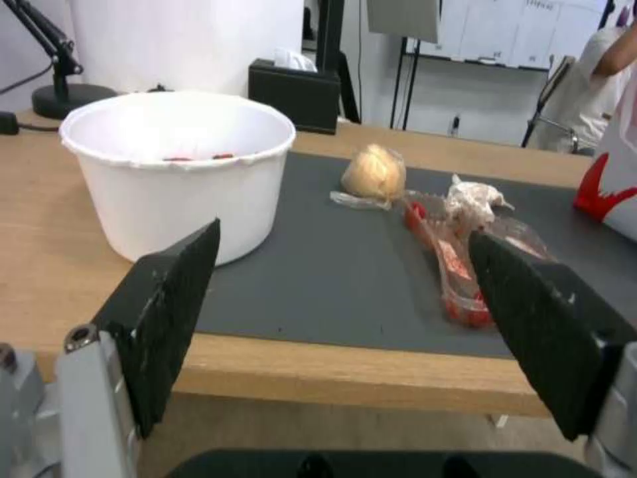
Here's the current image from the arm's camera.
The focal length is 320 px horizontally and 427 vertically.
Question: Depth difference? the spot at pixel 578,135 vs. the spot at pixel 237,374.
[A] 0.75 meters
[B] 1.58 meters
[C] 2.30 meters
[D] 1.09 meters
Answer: B

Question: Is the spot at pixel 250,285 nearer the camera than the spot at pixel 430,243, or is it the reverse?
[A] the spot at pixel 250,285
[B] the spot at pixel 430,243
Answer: A

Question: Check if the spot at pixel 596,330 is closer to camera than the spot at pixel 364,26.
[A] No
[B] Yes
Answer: B

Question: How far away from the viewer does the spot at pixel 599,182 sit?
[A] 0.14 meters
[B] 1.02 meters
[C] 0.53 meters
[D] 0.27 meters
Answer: C

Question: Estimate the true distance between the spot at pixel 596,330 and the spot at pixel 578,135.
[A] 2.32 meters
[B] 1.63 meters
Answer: A

